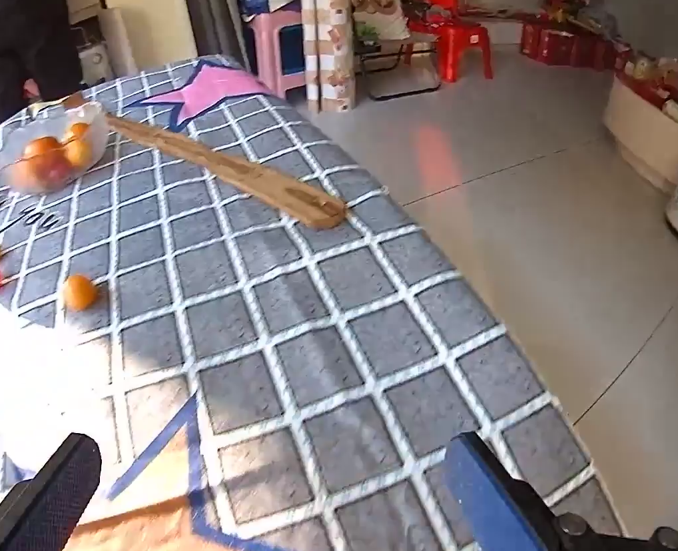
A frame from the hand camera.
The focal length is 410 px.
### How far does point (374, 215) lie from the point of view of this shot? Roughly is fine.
Looks like 10 in.

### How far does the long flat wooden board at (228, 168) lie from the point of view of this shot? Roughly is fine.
Looks like 12 in.

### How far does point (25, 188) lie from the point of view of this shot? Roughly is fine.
Looks like 12 in.

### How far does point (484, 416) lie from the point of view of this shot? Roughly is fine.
Looks like 7 in.

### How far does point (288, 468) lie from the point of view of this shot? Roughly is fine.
Looks like 6 in.

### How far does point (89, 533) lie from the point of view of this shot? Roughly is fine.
Looks like 5 in.

